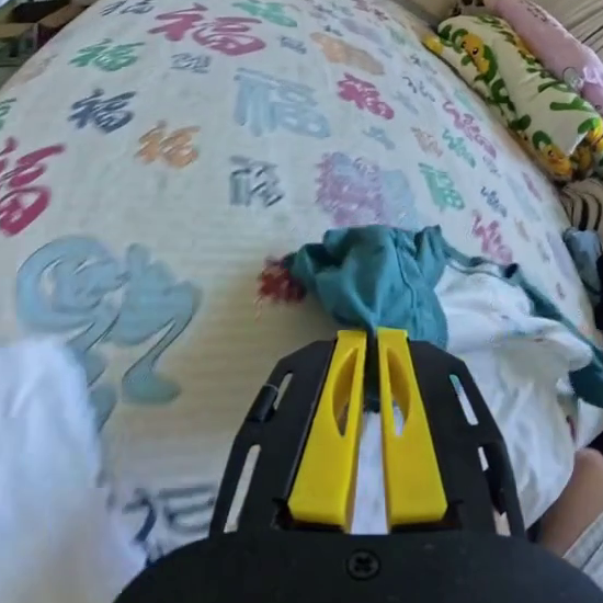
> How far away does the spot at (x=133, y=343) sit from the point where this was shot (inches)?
about 9.1 inches
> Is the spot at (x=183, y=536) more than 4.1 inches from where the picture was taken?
yes
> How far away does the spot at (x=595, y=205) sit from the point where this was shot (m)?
about 0.854 metres
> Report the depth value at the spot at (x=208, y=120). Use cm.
about 34.0 centimetres
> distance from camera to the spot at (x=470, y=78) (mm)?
about 968 millimetres
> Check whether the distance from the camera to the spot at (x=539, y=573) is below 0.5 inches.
no
